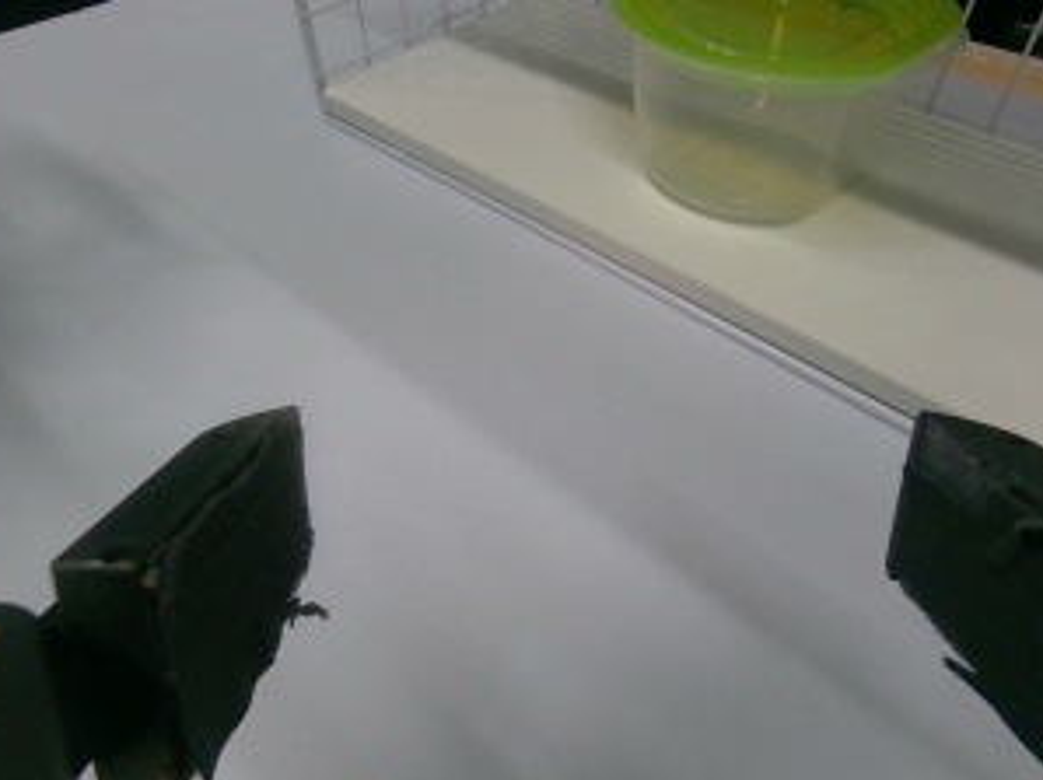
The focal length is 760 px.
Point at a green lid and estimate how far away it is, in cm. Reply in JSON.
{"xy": [806, 40], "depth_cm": 22.7}
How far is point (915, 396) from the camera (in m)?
0.216
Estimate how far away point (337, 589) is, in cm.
19.2
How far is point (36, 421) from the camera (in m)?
0.231
